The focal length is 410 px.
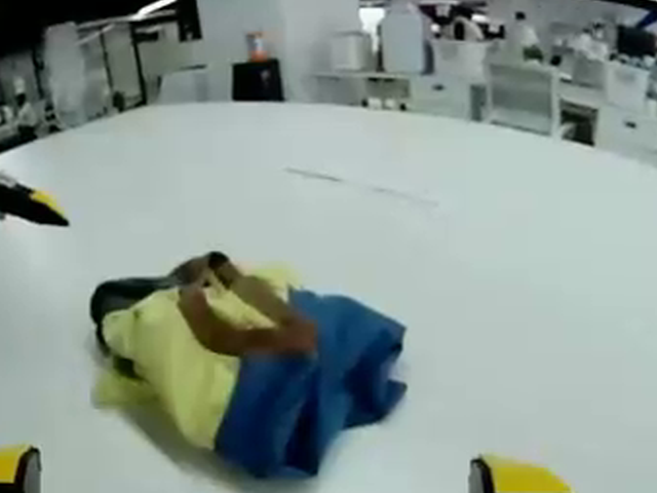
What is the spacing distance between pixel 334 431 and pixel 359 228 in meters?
0.296

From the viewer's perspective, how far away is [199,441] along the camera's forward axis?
0.676ft

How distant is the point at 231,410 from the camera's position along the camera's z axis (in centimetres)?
20.7

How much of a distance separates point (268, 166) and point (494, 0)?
19.712ft

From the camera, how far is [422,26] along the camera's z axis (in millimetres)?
2357

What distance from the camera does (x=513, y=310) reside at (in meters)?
0.336

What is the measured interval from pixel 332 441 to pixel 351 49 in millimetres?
2962

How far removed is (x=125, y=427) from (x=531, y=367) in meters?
0.290

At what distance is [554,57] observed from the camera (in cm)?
426.2

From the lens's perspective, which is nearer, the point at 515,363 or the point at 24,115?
the point at 515,363

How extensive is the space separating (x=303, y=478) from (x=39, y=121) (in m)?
5.985

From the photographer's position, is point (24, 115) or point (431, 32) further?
point (24, 115)

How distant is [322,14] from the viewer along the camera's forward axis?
312.0 centimetres

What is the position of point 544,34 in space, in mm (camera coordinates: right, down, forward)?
(3160, -2880, 4652)

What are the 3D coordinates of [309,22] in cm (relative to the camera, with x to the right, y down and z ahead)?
(-7.8, -182.5, 303.8)

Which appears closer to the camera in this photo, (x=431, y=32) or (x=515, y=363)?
(x=515, y=363)

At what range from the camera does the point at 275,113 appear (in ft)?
4.006

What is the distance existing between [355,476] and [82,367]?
0.752 ft

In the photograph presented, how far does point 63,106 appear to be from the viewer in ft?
15.098

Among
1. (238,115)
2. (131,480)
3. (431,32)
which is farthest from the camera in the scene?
(431,32)

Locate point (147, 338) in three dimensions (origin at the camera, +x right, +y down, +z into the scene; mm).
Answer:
(-111, 57, 234)

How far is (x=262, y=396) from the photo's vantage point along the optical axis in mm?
209

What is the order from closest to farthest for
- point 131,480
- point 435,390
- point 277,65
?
point 131,480
point 435,390
point 277,65
